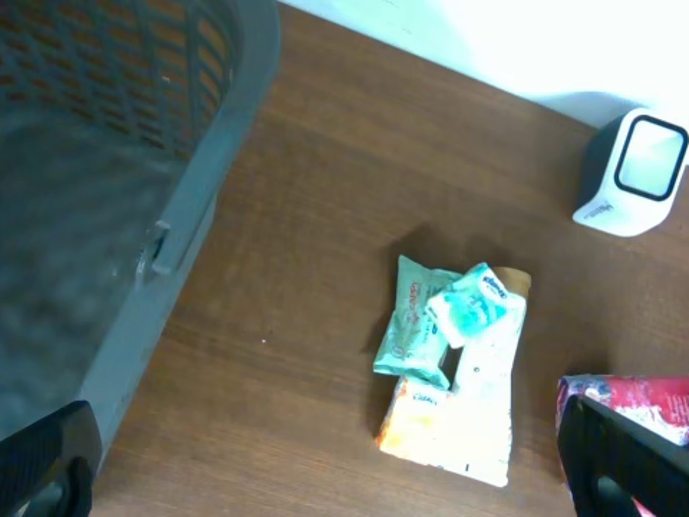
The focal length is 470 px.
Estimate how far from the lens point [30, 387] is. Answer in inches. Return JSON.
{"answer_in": 15.5}
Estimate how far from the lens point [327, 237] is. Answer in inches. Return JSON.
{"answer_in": 20.0}
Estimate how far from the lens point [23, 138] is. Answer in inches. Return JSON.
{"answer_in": 17.1}
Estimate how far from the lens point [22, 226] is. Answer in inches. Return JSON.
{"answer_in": 16.5}
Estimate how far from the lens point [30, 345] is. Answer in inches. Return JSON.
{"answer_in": 15.7}
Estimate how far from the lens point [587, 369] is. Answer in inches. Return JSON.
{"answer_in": 21.1}
